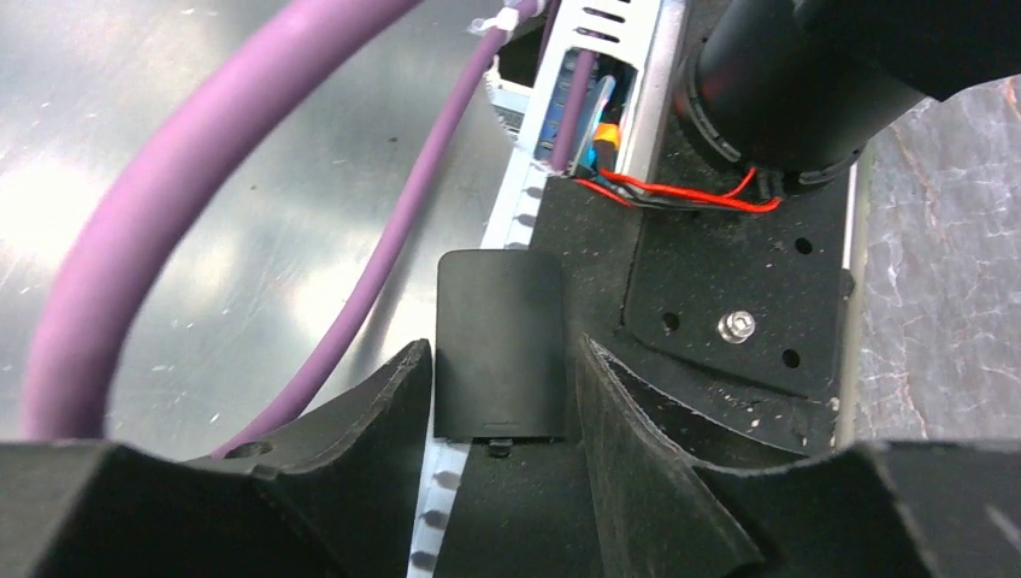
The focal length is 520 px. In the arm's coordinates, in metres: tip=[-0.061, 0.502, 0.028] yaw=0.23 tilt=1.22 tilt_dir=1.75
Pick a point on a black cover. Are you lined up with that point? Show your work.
Black cover: at (500, 325)
Going straight down, the gripper lands at: (502, 352)
Error right in the picture ≈ 0.000 m
Error up in the picture ≈ 0.007 m
Picture right, in the arm's axes = (cos(yaw), sin(yaw)) = (cos(0.23), sin(0.23)) = (0.974, 0.228)
Picture up, in the arm's axes = (-sin(yaw), cos(yaw)) = (-0.228, 0.974)
Move = error right * picture right + error up * picture up = 0.000 * (0.974, 0.228) + 0.007 * (-0.228, 0.974) = (-0.002, 0.007) m
Target = tip + move = (-0.061, 0.502) + (-0.002, 0.007) = (-0.063, 0.509) m
Length of the move = sqrt((-0.002)^2 + 0.007^2) = 0.007 m
Lined up (within 0.02 m)? 0.007 < 0.02, so yes
